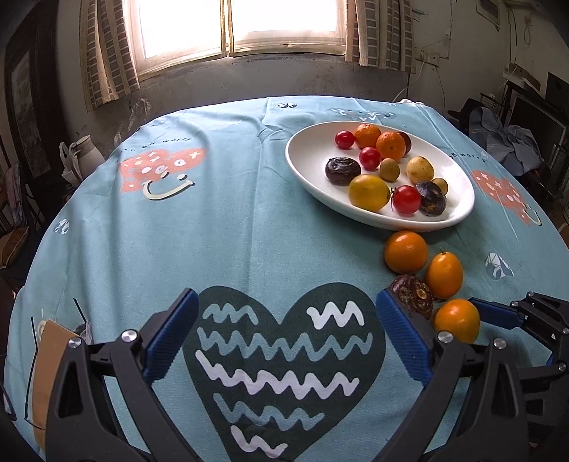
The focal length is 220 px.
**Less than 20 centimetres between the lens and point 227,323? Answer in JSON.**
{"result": true}

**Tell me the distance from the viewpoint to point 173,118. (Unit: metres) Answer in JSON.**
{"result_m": 0.505}

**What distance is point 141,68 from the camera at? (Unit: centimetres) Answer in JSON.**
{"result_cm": 74.9}

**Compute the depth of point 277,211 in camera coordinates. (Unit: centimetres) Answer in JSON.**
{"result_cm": 22.9}

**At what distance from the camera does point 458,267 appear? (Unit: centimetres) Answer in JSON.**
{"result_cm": 13.7}

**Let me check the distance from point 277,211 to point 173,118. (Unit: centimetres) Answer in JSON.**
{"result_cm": 50.0}

